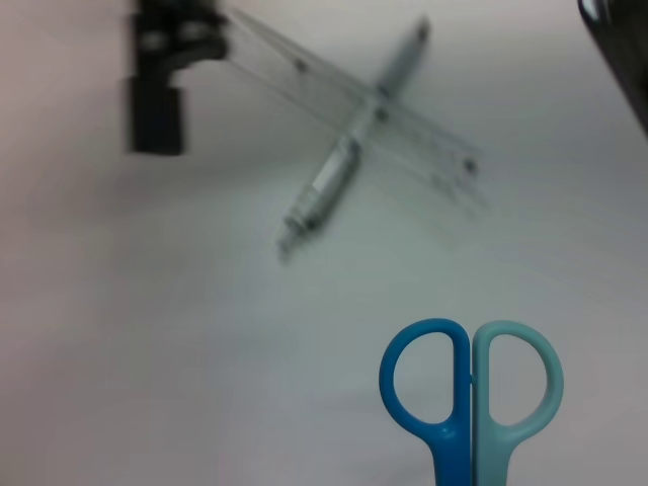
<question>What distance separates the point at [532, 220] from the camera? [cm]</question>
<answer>about 29.4 cm</answer>
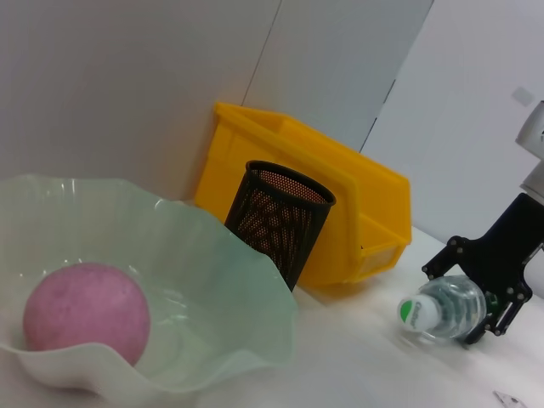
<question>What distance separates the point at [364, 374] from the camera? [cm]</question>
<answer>about 40.8 cm</answer>
